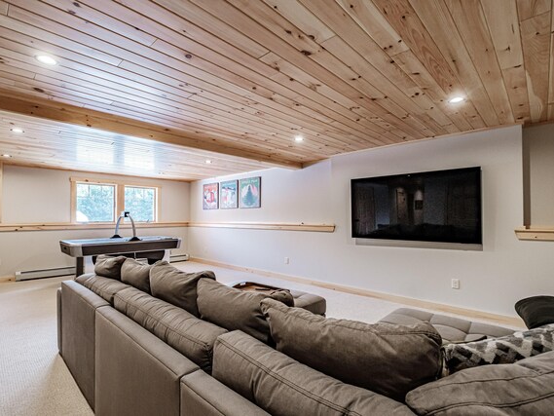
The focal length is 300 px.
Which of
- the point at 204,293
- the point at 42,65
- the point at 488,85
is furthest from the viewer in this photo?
the point at 488,85

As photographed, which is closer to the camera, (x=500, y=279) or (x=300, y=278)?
(x=500, y=279)

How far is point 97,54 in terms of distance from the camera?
179 cm

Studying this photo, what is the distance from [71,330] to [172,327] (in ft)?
4.63

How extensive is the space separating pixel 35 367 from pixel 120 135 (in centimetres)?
226

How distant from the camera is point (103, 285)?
2.01 meters

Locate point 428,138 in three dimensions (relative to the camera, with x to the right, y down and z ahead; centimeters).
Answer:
(195, -89, 391)

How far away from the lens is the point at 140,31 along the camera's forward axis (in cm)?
158

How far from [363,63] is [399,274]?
3.05m

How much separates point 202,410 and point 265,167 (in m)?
4.94

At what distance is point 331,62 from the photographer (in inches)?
77.2

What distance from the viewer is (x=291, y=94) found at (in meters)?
2.43

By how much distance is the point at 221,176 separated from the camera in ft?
22.6

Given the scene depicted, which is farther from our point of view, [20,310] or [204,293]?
[20,310]

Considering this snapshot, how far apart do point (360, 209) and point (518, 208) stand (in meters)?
1.80

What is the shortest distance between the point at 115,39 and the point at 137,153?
9.36 ft

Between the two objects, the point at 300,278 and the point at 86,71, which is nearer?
the point at 86,71

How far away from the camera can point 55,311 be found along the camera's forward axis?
3613 millimetres

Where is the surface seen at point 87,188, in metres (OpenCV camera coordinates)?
(-4.04, -0.42, 6.15)

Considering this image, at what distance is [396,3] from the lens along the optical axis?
145cm

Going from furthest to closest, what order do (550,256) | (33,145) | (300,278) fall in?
(300,278) > (33,145) > (550,256)

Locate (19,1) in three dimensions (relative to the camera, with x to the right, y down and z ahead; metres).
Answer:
(-1.19, -0.96, 1.33)

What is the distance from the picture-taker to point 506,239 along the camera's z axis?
3.40 metres
